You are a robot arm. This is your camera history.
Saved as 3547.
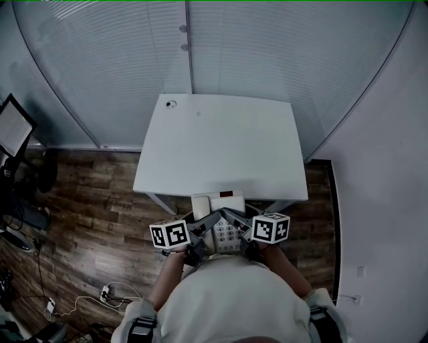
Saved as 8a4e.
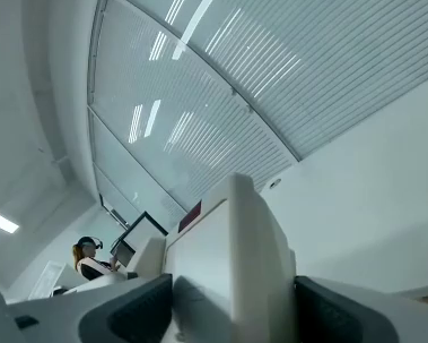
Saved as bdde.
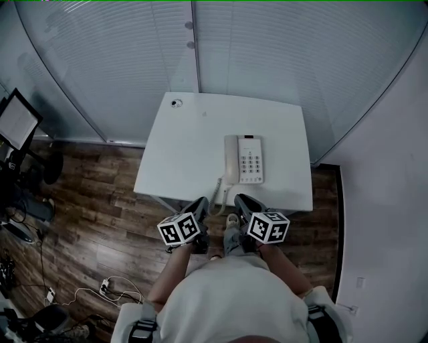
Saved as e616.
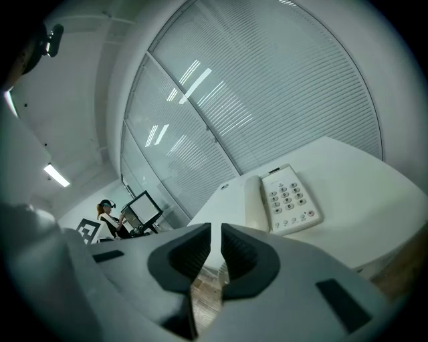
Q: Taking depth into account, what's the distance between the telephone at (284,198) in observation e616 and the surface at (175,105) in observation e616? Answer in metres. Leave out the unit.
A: 0.979
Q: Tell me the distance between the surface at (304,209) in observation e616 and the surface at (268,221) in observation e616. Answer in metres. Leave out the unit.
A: 0.082
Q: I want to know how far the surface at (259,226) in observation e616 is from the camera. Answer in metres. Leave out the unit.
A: 0.196
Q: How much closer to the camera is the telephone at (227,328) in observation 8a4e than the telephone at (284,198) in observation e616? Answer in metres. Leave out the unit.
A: 0.175
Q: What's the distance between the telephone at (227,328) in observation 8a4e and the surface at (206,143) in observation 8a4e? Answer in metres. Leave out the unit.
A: 0.971
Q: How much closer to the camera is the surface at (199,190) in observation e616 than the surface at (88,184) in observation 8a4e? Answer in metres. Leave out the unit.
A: 2.399
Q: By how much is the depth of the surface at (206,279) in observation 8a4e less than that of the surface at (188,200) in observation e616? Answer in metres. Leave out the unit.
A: 1.198
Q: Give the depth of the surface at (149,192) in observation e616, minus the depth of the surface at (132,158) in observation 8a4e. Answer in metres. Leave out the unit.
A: 0.364
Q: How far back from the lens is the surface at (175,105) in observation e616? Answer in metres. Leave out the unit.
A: 0.746
